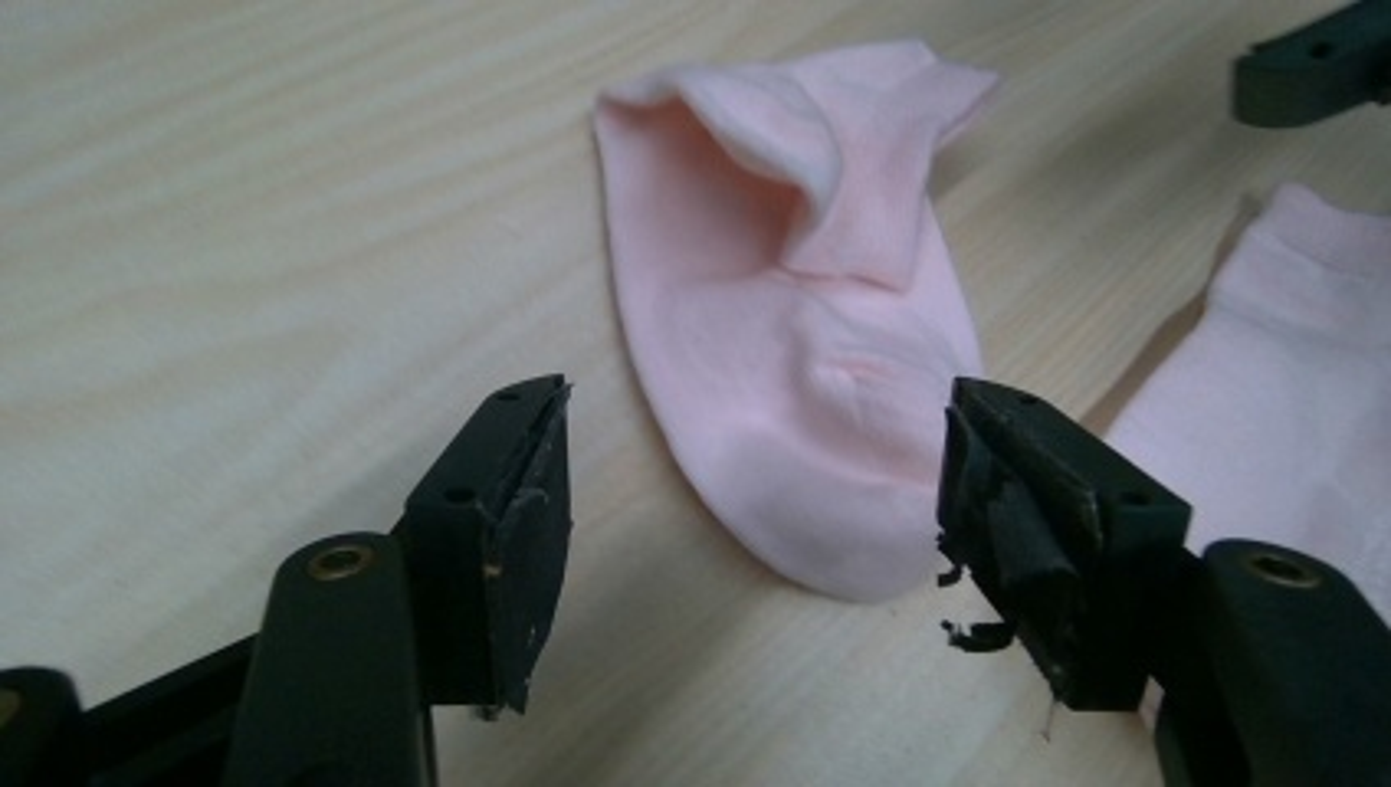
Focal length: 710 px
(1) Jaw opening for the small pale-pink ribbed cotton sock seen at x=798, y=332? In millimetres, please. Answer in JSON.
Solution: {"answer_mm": 78}
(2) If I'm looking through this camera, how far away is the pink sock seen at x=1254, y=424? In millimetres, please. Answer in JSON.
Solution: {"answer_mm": 167}
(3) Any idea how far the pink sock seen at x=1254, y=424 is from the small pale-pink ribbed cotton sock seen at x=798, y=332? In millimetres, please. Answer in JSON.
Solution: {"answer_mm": 115}
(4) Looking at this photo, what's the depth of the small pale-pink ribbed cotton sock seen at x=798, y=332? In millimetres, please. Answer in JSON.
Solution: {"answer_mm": 146}
